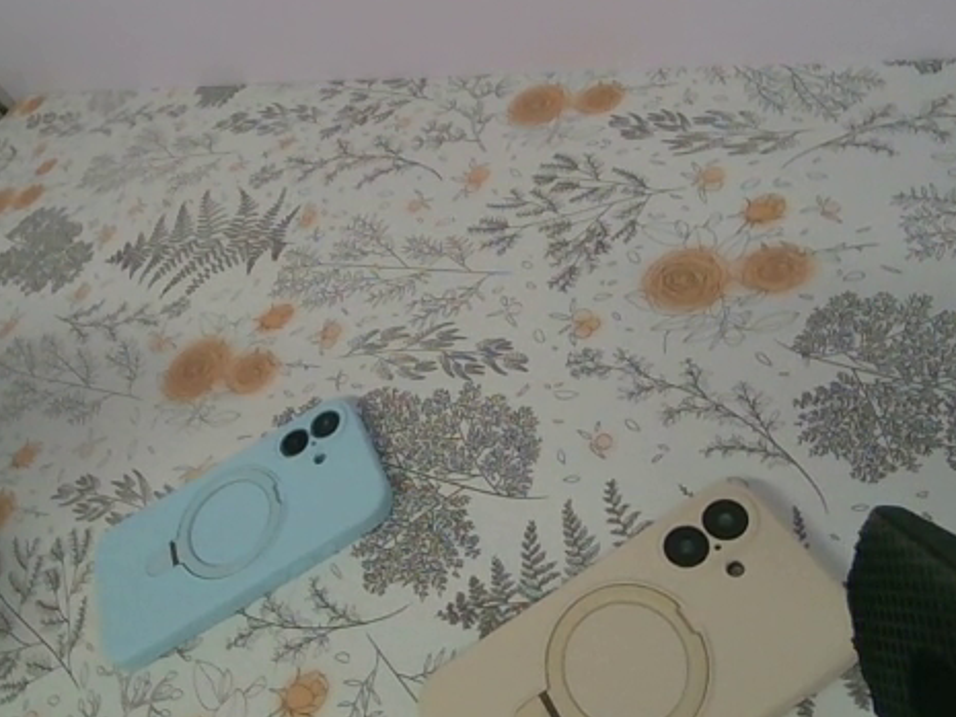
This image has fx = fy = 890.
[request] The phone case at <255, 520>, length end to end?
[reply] It measures roughly 151 mm.
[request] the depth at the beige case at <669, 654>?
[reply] Depth: 304 mm.
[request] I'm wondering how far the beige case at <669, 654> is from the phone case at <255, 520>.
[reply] 196 mm or so.
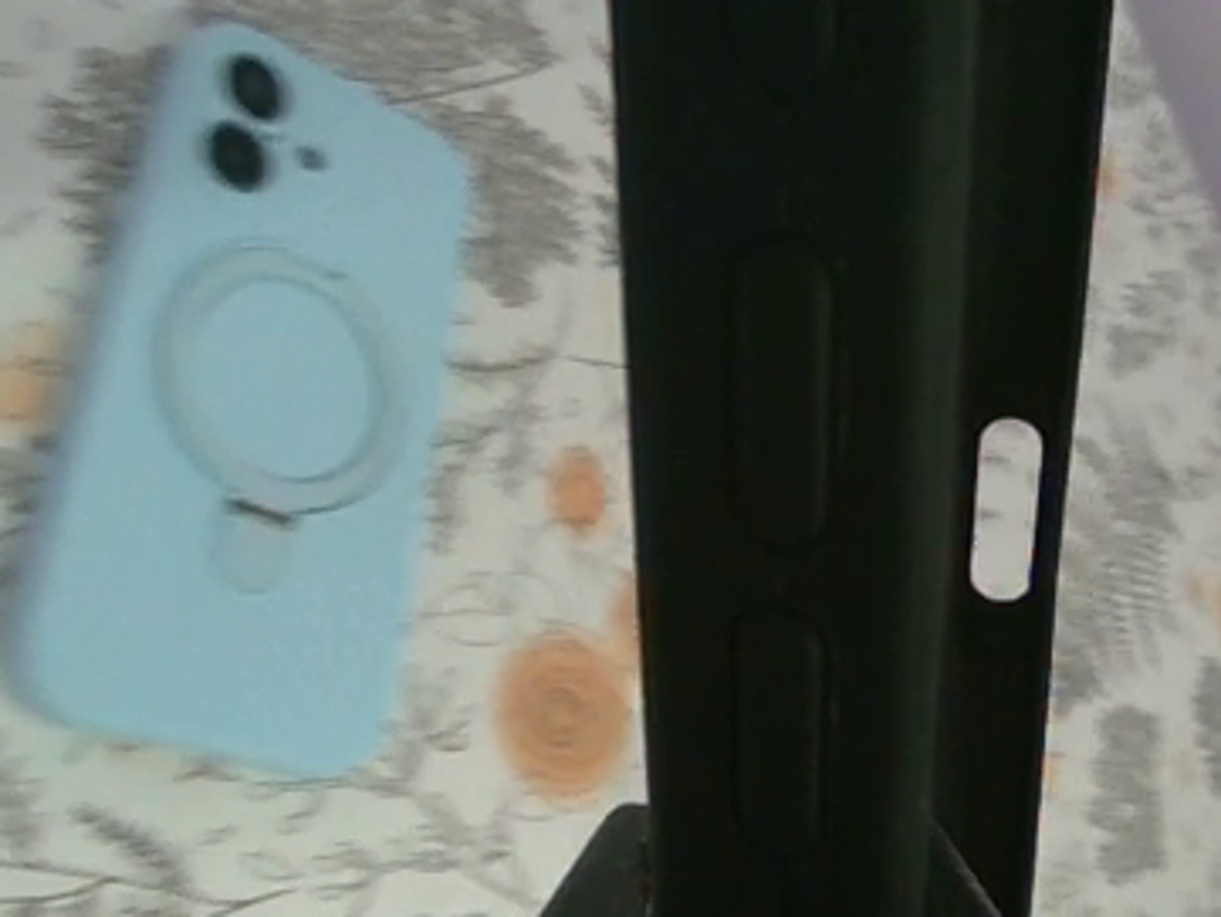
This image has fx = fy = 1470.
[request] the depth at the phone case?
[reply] Depth: 281 mm.
